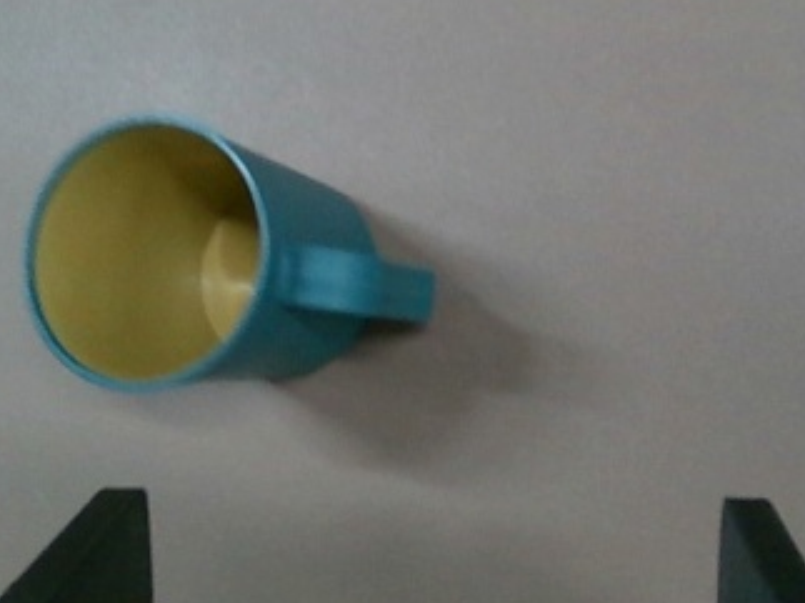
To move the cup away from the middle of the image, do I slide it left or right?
left
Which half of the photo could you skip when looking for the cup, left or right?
right
